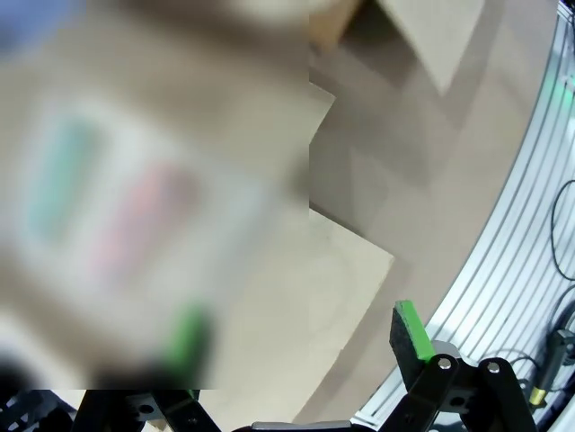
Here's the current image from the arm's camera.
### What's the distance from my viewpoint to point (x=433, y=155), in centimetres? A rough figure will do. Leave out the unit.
32

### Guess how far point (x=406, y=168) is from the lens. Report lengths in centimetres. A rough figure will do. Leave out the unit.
32

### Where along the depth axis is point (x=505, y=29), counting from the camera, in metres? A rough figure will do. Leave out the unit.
0.30

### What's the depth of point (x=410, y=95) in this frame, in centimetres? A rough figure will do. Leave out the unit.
32

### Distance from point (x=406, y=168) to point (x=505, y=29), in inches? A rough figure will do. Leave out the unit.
10

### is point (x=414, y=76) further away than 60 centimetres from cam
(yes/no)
no

